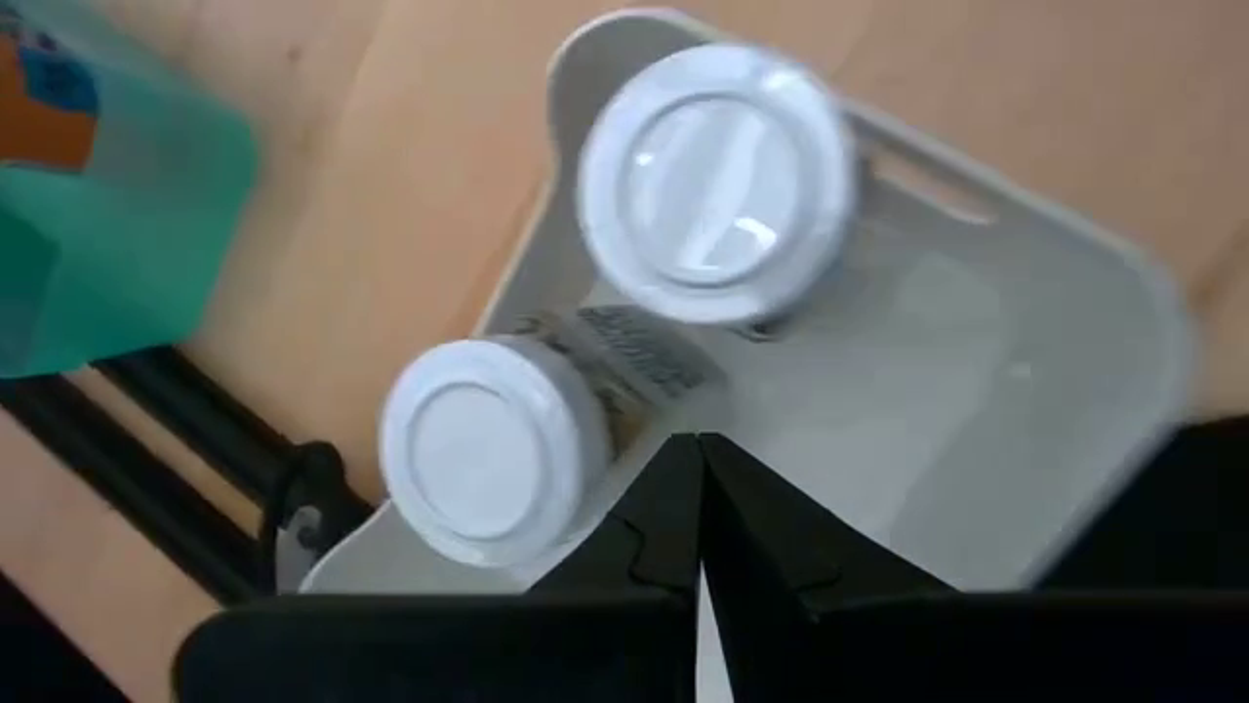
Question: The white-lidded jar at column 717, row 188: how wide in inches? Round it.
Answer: Looks like 2 inches.

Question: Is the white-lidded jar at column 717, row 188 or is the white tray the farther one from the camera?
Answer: The white tray sits farther back.

